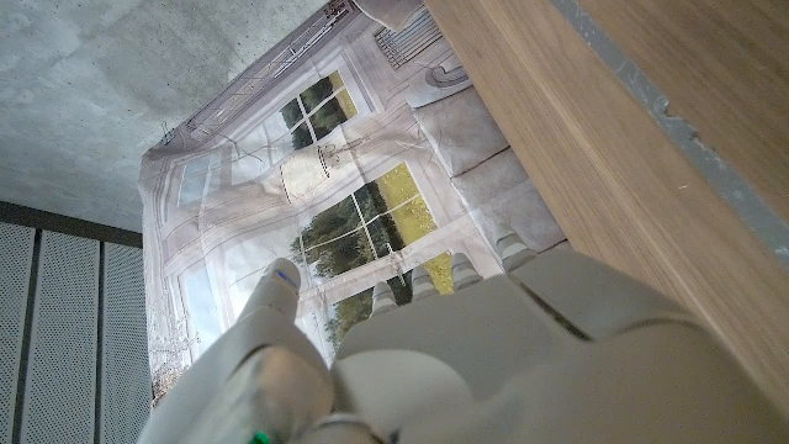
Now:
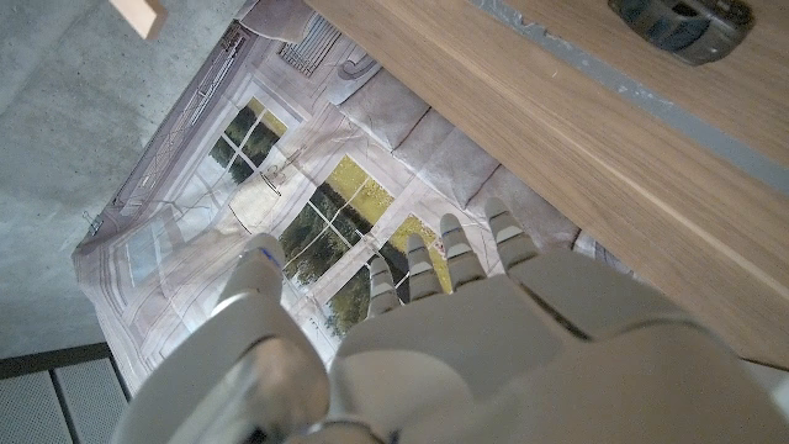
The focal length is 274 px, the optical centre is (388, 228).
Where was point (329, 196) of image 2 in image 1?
[373, 198]
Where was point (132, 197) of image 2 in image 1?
[204, 124]
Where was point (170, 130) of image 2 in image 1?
[254, 75]
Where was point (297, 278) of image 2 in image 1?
[315, 266]
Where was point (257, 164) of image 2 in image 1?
[318, 137]
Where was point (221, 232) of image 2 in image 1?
[264, 189]
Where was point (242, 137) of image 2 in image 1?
[313, 105]
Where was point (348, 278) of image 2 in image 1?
[363, 288]
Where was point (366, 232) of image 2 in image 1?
[397, 249]
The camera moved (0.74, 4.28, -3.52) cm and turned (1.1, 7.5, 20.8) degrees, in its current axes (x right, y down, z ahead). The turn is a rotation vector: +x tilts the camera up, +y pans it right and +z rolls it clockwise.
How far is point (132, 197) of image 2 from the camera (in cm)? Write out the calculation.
Same point in image 1: (204, 124)
Lens distortion: small, but non-square pixels can throw off triangulation
Estimated depth ≈ 80.6 cm
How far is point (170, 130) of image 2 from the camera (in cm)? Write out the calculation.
Same point in image 1: (254, 75)
Lens distortion: small, but non-square pixels can throw off triangulation
Estimated depth ≈ 78.4 cm
